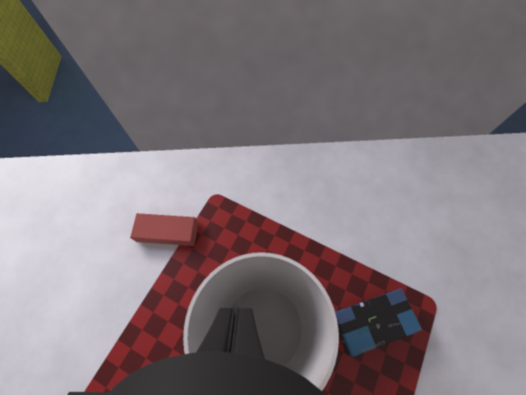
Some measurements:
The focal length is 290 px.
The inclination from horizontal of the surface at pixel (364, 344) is 0°.
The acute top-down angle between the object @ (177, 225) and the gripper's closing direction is 3°.
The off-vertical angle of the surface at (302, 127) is 0°.
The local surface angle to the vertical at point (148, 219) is 89°.
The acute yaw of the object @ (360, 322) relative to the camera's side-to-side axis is 18°.
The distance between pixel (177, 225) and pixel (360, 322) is 20.1 cm.
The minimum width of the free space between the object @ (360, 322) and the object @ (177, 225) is 15.6 cm.
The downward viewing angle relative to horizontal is 66°.
